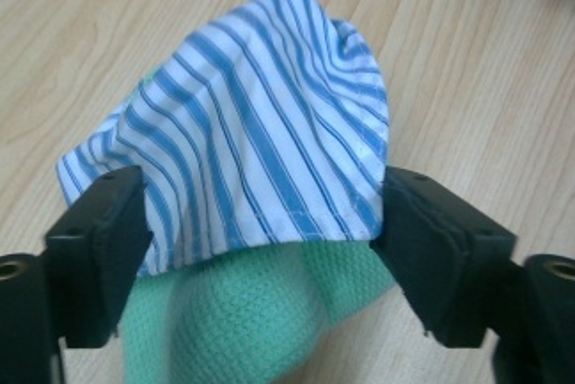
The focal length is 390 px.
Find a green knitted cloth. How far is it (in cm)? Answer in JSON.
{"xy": [228, 319], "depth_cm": 9.2}
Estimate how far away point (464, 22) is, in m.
0.18
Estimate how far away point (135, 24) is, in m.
0.20
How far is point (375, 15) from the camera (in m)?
0.19
